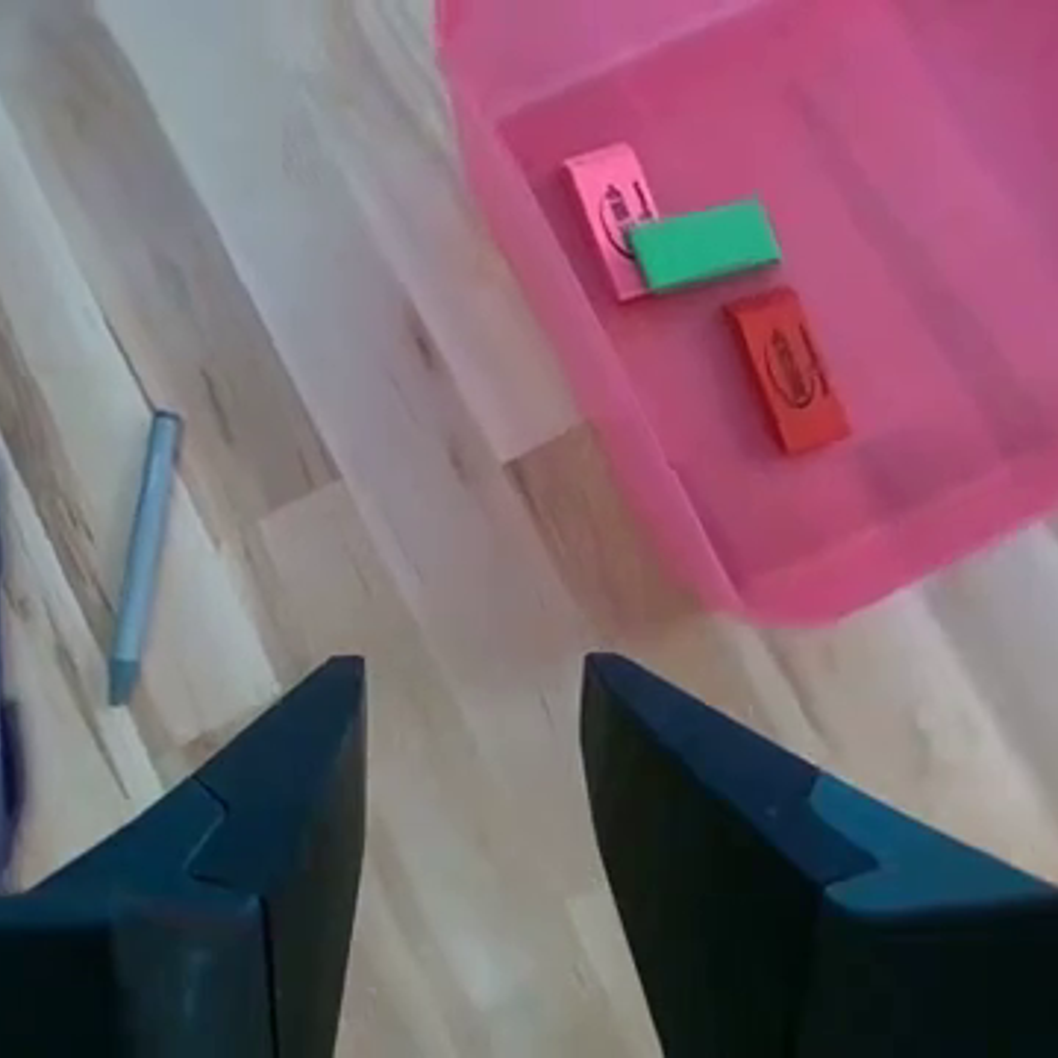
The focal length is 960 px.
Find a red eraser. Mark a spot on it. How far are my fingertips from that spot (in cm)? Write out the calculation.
Where the fingertips would meet: pixel (486, 696), depth ≈ 10.9 cm
Red eraser: pixel (797, 392), depth ≈ 28.2 cm
Ahead = object depth − fingertip depth = 28.2 − 10.9 = 17.3 cm
Right of the fingertips ≈ 10.9 cm
Down from the fingertips ≈ -6.0 cm
Straight-line distance = √(ahead² + right² + down²) = √(17.3² + 10.9² + (-6.0)²) = 21.3 cm
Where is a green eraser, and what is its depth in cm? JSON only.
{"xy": [712, 245], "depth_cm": 28.4}
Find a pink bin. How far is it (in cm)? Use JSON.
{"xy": [1027, 166], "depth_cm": 29.6}
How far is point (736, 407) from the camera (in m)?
0.289
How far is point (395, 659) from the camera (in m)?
0.282
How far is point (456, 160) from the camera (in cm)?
30.6
